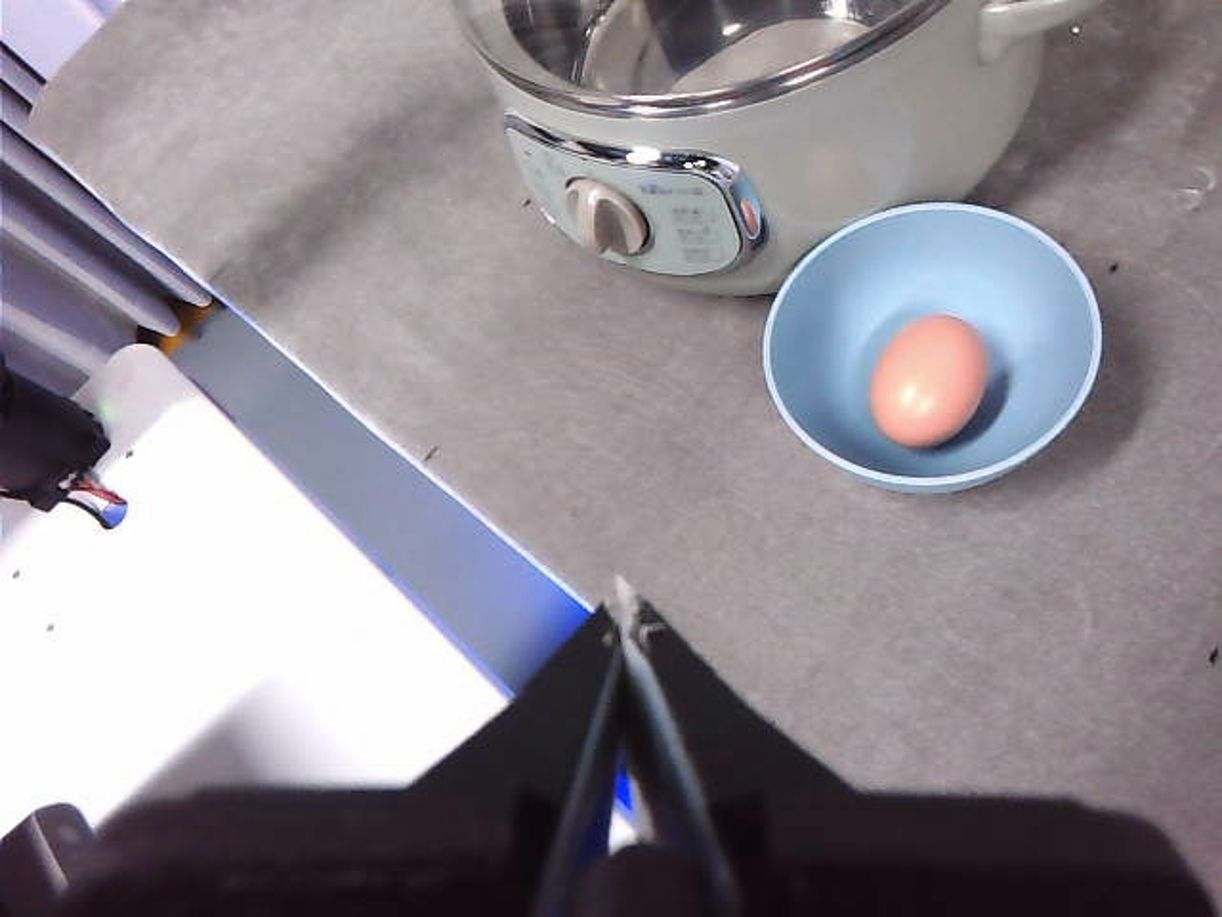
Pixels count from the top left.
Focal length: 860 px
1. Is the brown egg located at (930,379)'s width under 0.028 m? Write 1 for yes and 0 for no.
0
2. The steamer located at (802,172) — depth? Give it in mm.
It's 325 mm away.
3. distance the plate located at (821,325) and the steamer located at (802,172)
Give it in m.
Looks like 0.073 m.
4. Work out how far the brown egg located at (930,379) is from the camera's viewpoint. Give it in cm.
Depth: 33.6 cm.
